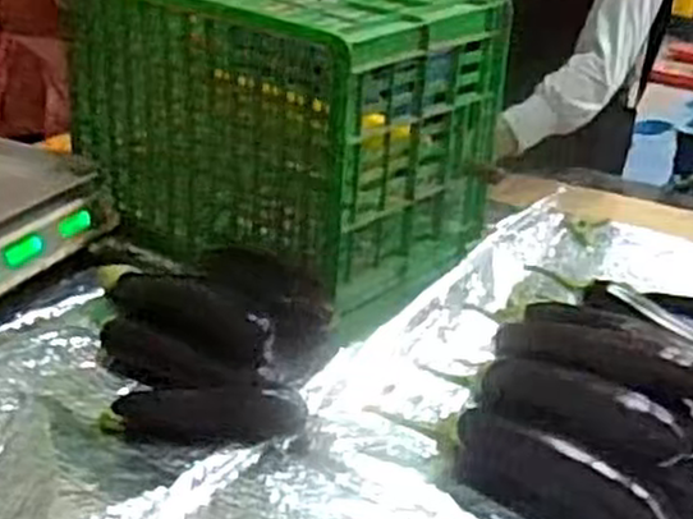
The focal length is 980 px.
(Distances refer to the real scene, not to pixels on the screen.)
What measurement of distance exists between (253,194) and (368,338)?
0.238 m

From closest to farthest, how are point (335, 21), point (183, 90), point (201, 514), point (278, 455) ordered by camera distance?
point (201, 514) → point (278, 455) → point (335, 21) → point (183, 90)

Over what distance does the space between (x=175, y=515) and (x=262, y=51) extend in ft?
1.691

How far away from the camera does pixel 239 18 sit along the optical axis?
108.3cm

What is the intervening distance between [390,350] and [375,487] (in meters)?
0.191

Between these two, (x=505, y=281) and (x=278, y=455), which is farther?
(x=505, y=281)

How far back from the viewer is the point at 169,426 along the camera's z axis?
0.919m

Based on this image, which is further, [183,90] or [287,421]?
[183,90]

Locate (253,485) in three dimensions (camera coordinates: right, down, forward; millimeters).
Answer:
(-82, 199, 854)

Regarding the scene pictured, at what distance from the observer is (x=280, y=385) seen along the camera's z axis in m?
0.962

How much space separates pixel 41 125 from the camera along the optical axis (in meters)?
1.728

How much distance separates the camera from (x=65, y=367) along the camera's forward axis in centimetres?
100.0

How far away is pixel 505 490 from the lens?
2.829ft

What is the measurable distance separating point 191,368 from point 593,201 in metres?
0.696

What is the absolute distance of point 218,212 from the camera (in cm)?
118.8

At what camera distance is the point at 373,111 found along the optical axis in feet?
3.479

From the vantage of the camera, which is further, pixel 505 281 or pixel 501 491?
pixel 505 281

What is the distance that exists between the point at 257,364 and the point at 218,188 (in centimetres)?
29.2

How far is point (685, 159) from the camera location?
1.511 meters

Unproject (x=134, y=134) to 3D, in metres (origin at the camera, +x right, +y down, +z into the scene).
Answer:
(-0.276, -0.162, 1.265)

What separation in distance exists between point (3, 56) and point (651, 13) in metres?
1.095

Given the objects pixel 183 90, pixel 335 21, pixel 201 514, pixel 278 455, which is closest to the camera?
pixel 201 514

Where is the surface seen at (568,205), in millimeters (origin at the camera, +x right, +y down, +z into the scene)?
(313, -76, 1397)
